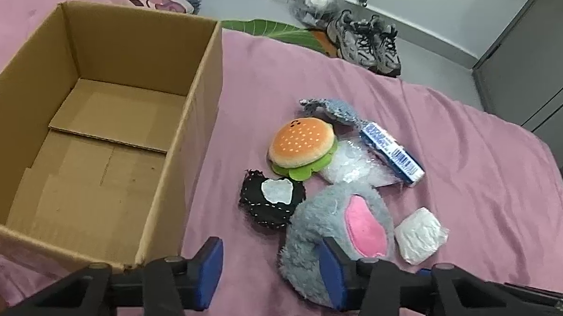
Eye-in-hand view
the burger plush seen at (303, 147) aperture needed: 5.2 centimeters
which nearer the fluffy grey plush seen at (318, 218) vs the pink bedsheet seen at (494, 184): the fluffy grey plush
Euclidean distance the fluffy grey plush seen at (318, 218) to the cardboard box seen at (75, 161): 20.1 centimeters
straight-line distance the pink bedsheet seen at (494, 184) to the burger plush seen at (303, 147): 25.4 centimeters
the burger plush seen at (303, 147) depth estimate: 28.8 centimeters
